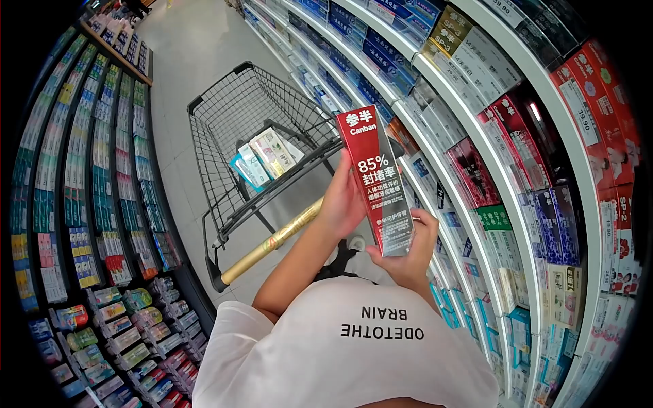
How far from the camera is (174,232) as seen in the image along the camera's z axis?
1.341m

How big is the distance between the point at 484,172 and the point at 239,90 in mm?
1087

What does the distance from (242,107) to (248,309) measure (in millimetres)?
1047

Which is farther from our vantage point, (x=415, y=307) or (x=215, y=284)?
(x=215, y=284)

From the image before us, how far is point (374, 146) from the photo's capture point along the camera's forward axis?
0.254 m

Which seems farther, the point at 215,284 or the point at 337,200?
the point at 215,284

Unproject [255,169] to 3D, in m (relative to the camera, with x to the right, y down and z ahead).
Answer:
(-0.325, -0.189, 0.872)

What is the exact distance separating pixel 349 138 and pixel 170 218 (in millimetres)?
1713

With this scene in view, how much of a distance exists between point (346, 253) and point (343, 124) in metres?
0.325

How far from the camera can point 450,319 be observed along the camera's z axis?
3.714 feet

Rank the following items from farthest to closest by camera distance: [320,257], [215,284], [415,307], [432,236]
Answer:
[215,284], [320,257], [432,236], [415,307]

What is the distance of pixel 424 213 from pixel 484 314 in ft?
2.965

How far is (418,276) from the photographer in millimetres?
279

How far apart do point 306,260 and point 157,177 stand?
1861 mm

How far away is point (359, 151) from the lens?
255mm

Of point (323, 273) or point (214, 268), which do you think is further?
point (214, 268)

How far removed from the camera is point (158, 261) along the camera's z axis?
1035 mm

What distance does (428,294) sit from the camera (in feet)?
1.025

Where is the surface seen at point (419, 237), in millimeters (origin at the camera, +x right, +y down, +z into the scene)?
(123, 34, 262)

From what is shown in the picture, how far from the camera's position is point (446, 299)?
106.8 cm

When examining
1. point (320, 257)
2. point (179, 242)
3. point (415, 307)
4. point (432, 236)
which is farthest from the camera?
point (179, 242)

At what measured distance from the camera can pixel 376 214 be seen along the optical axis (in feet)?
0.880

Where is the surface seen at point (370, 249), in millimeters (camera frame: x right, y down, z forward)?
(57, 52, 283)
